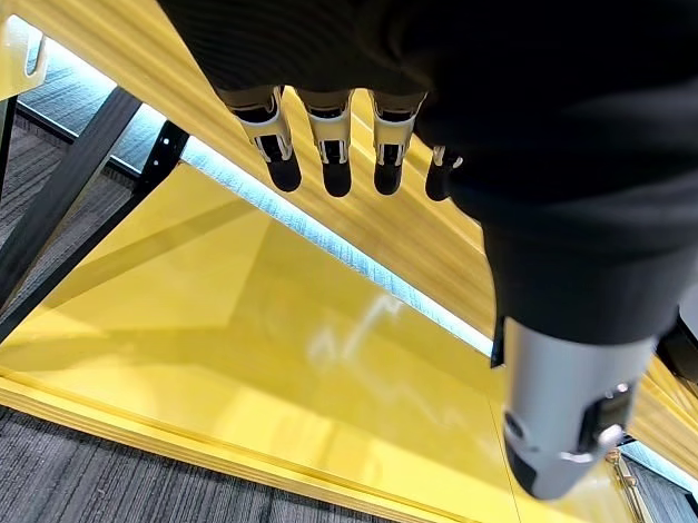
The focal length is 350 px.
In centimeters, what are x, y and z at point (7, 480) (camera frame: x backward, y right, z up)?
(-36.2, -36.9, -23.6)

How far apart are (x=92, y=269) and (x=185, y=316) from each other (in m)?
0.114

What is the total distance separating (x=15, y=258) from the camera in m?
0.339

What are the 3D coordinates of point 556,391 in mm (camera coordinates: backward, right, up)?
(-64, 39, -24)

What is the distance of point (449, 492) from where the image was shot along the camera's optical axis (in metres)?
0.577

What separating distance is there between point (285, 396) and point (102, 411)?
21.1 centimetres

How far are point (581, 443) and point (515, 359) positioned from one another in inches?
0.86

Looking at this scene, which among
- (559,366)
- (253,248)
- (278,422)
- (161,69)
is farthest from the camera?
(253,248)

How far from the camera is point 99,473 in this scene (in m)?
0.413

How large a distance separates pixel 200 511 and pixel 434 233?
19.56 inches

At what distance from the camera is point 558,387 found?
0.063m

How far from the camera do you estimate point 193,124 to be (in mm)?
153

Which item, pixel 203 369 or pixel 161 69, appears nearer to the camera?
pixel 161 69

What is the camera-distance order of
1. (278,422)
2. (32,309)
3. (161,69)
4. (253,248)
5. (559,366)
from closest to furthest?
1. (559,366)
2. (161,69)
3. (32,309)
4. (278,422)
5. (253,248)

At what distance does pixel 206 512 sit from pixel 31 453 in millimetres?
216

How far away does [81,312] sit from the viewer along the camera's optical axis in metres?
0.384

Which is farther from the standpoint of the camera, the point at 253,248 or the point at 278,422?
the point at 253,248

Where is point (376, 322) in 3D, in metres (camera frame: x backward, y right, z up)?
(-0.708, 0.057, -0.126)

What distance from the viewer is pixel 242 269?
0.560 meters

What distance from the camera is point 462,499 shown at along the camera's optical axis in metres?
0.588

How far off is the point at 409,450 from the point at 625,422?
582 millimetres

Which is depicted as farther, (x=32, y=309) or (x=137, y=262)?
(x=137, y=262)

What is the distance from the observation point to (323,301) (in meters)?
0.641
